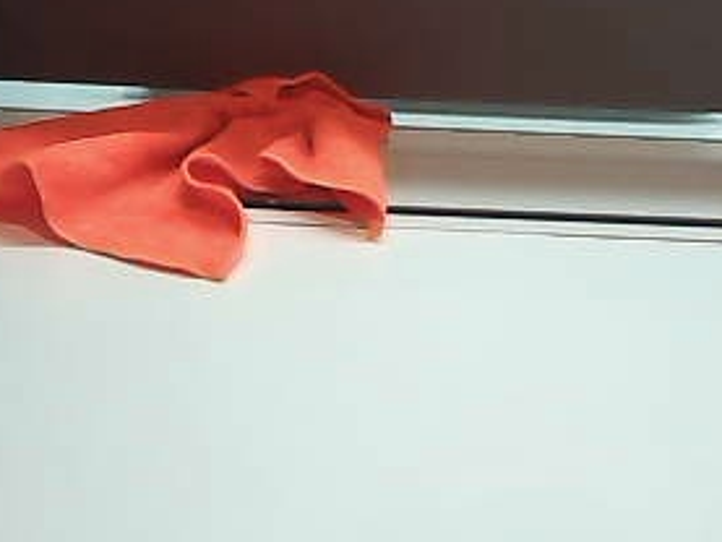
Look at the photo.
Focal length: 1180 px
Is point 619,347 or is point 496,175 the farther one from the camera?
point 496,175
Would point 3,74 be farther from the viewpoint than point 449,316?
Yes.
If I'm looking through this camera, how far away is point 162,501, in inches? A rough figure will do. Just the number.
16
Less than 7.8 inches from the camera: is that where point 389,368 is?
No.
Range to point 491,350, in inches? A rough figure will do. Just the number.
19
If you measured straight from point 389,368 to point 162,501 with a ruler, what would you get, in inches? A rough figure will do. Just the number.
5
